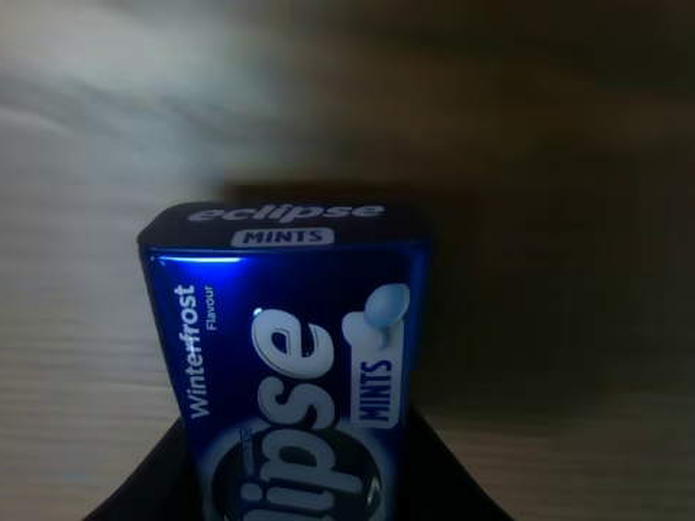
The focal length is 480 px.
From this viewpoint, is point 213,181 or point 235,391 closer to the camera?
point 235,391

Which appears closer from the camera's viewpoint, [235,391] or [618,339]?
[235,391]

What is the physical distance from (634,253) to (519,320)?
0.027m

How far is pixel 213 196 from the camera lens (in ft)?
0.297

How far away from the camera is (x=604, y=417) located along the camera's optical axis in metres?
0.118

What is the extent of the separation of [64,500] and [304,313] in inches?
4.20

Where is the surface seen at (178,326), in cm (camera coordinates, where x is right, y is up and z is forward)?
(-2.3, -0.9, 6.2)

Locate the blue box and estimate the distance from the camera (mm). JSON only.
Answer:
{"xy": [290, 378], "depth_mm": 64}

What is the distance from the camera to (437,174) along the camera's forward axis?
93 mm

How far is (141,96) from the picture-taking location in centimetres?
8.3

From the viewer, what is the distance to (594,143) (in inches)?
3.64

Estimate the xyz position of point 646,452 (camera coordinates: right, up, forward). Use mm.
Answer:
(75, -48, 123)

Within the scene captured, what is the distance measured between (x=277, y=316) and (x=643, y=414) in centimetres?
10.3

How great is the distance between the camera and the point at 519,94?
0.289 feet

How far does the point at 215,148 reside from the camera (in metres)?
0.087

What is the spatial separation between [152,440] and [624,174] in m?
0.119

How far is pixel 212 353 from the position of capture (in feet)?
0.207

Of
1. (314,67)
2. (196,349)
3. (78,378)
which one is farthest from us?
(78,378)
